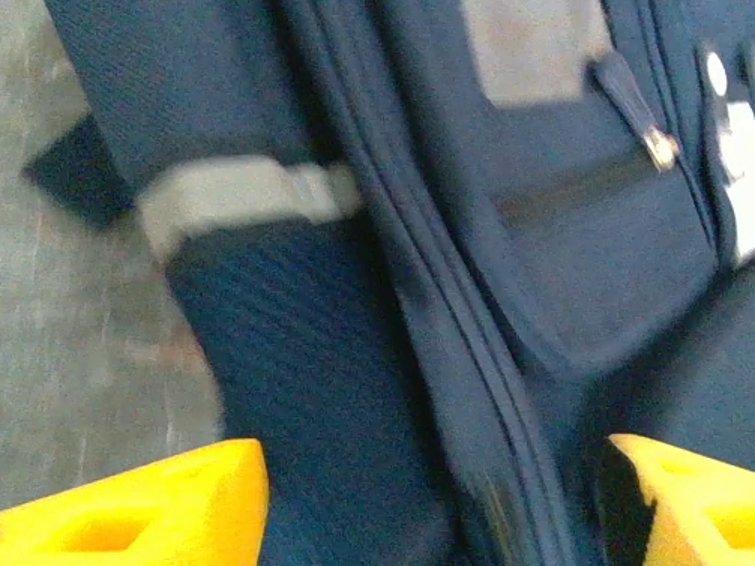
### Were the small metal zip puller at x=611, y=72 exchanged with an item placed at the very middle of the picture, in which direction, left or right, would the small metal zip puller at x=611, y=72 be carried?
Left

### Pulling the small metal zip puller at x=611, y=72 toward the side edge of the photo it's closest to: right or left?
Right

